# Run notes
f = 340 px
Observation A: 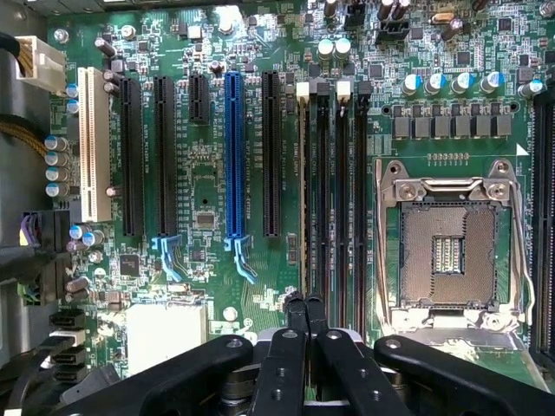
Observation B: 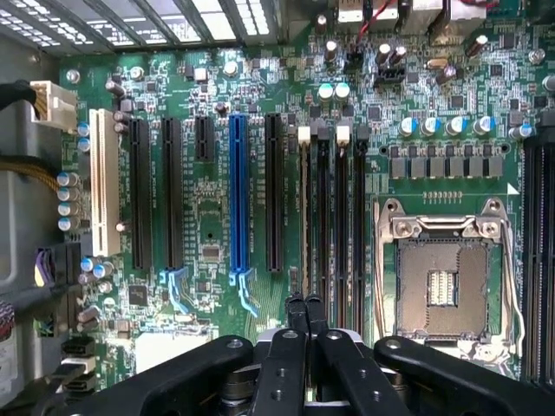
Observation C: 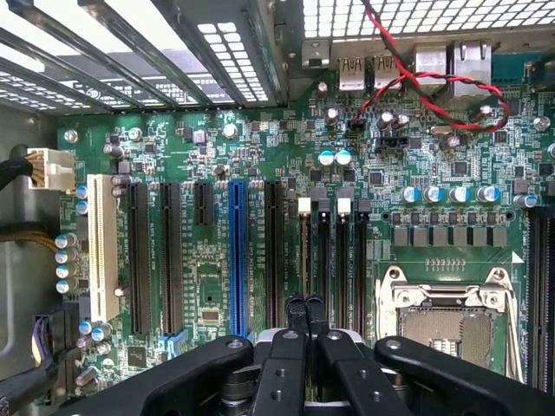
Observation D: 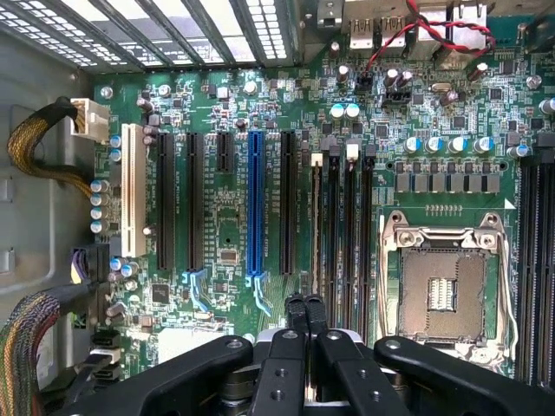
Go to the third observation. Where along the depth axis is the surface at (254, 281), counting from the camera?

About 200 mm

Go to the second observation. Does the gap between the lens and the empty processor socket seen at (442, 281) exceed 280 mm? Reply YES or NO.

NO

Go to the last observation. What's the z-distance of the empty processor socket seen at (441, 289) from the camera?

About 208 mm

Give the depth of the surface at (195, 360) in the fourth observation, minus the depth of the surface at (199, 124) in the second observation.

-102 mm

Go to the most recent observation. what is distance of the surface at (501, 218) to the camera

About 204 mm

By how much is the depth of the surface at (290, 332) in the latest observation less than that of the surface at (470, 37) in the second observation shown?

71 mm

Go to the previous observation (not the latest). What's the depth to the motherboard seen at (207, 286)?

About 204 mm

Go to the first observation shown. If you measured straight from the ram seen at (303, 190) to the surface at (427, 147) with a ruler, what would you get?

About 71 mm

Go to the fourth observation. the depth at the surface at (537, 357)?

About 201 mm

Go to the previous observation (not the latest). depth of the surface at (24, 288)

About 192 mm

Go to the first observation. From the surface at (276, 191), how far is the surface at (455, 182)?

About 96 mm

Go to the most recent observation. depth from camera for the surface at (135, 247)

About 217 mm

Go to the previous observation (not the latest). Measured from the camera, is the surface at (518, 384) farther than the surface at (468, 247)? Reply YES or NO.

NO

